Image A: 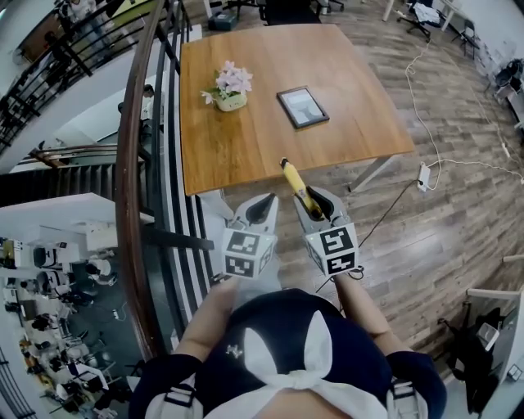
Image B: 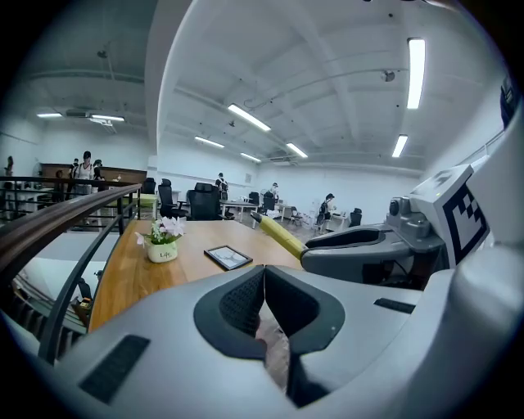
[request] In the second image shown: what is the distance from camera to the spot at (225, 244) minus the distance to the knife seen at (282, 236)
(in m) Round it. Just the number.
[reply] 0.6
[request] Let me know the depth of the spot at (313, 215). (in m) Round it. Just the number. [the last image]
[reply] 5.2
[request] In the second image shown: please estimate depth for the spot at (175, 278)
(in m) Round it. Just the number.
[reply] 0.3
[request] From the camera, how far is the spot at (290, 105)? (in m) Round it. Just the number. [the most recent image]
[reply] 2.8
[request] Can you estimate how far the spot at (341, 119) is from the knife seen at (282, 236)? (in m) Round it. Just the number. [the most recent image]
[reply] 4.5
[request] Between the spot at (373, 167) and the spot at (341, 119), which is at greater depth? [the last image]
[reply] spot at (373, 167)
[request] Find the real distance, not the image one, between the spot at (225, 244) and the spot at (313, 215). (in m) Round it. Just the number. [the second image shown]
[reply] 5.1
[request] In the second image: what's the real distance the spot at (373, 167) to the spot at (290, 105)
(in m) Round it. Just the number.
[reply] 3.9
